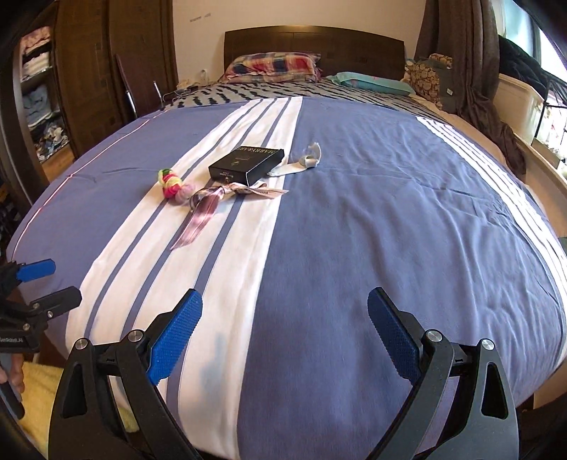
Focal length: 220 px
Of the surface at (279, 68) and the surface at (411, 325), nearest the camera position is the surface at (411, 325).
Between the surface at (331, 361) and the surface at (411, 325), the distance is 3 in.
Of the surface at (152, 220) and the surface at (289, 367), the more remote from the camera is the surface at (152, 220).
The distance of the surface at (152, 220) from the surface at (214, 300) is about 6 in.
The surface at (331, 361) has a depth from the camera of 5 in.
